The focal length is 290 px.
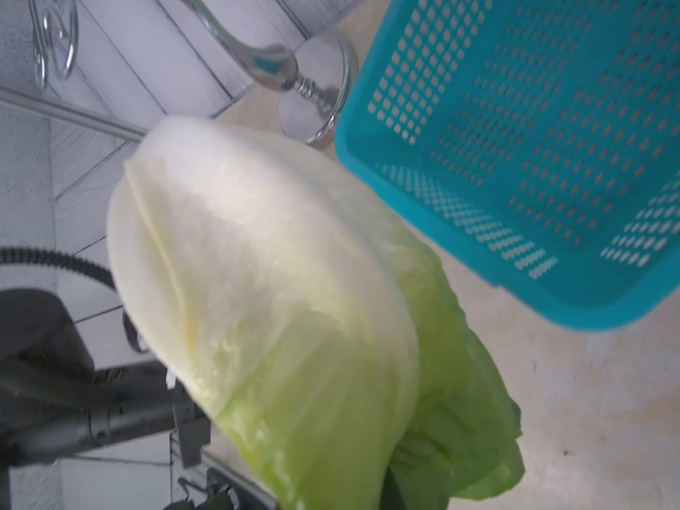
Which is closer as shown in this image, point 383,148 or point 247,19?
point 383,148

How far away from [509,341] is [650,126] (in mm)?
189

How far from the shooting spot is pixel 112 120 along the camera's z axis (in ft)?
2.083

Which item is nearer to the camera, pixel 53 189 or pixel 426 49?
pixel 426 49

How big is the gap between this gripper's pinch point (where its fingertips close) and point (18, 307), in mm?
190

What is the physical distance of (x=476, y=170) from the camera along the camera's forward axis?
292 millimetres

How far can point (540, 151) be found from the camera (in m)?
0.260

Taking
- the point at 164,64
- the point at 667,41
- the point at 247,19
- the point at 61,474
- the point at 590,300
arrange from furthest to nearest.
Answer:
1. the point at 61,474
2. the point at 164,64
3. the point at 247,19
4. the point at 667,41
5. the point at 590,300

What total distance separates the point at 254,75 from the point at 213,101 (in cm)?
29.8

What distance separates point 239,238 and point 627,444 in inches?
12.75

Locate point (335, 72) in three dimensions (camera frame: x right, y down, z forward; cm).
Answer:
(-0.6, -22.5, 39.3)

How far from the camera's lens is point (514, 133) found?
0.274 m

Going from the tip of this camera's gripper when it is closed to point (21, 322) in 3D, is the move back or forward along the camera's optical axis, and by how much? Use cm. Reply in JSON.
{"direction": "forward", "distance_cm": 5.7}

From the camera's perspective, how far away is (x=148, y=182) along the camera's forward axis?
0.071 metres

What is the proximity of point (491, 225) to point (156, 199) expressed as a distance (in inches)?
10.17

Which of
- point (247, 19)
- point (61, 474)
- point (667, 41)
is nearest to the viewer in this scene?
point (667, 41)

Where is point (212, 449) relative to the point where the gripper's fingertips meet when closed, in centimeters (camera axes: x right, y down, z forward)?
(-27.5, 33.3, 50.1)

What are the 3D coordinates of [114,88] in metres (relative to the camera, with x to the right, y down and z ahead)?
(-0.422, -0.289, 0.554)

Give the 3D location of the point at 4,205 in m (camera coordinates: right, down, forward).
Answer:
(-0.626, -0.085, 0.543)

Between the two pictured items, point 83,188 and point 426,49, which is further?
point 83,188

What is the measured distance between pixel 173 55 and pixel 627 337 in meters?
0.678

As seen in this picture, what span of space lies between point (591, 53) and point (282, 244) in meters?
0.321

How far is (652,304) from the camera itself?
0.483 feet

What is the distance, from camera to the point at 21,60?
0.491 meters

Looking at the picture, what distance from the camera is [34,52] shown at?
479 millimetres

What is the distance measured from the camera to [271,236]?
2.50 inches

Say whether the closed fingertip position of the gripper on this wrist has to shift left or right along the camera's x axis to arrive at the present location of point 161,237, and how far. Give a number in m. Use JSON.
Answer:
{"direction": "left", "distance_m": 0.042}
